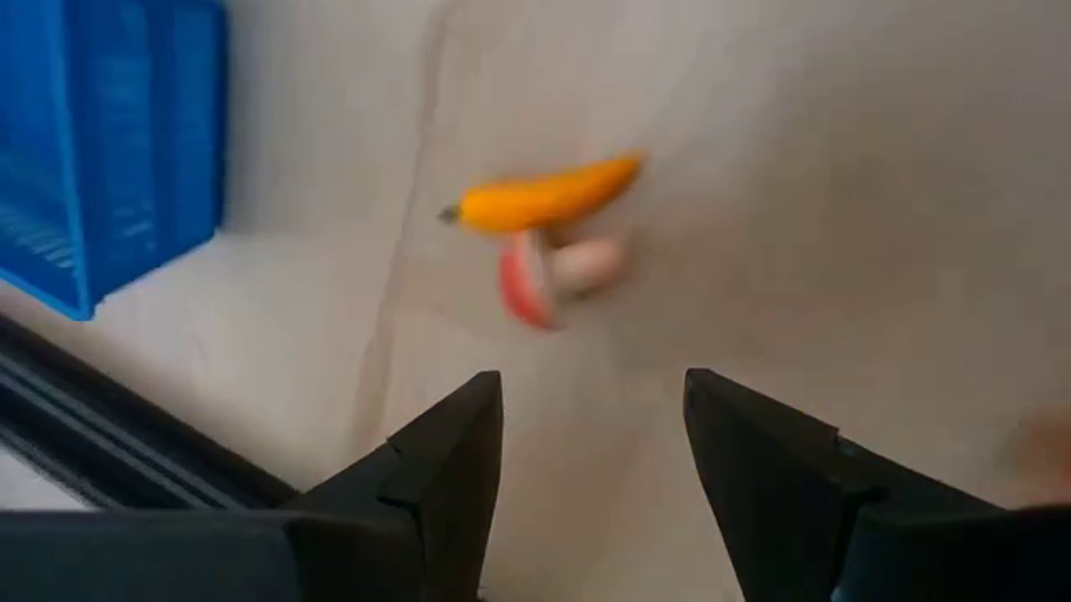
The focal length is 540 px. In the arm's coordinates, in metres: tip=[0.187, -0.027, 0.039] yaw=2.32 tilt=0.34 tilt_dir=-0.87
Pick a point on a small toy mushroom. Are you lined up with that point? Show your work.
Small toy mushroom: pixel (548, 276)
Spot straight below the gripper: (638, 314)
Error right in the picture ≈ -0.022 m
Error up in the picture ≈ 0.015 m
Picture right, in the arm's axes = (cos(yaw), sin(yaw)) = (cos(2.32), sin(2.32)) = (-0.681, 0.732)
Picture up, in the arm's axes = (-sin(yaw), cos(yaw)) = (-0.732, -0.681)
Move = error right × picture right + error up × picture up = -0.022 × (-0.681, 0.732) + 0.015 × (-0.732, -0.681) = (0.004, -0.026) m
New position = tip + move = (0.187, -0.027) + (0.004, -0.026) = (0.191, -0.053) m
Length of the move = √(0.004² + (-0.026)²) = 0.026 m
Lined up (within 0.02 m)? 0.026 ≥ 0.02, so no
